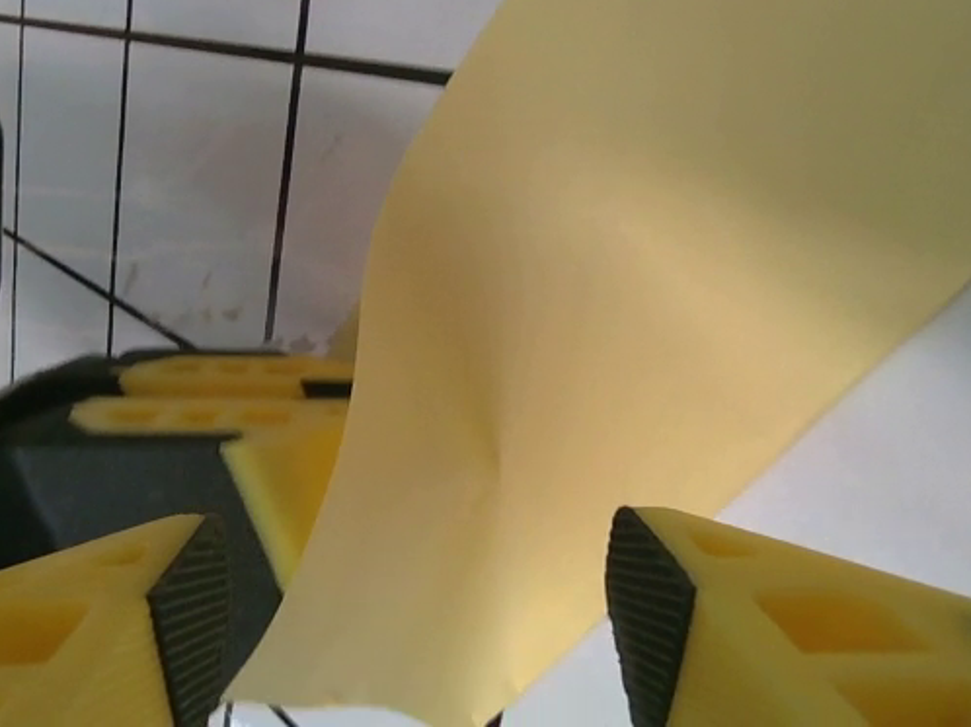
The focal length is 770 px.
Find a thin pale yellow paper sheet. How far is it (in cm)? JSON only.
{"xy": [720, 156], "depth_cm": 13.6}
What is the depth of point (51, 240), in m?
0.338
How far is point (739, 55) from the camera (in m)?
0.132
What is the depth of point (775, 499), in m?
0.134
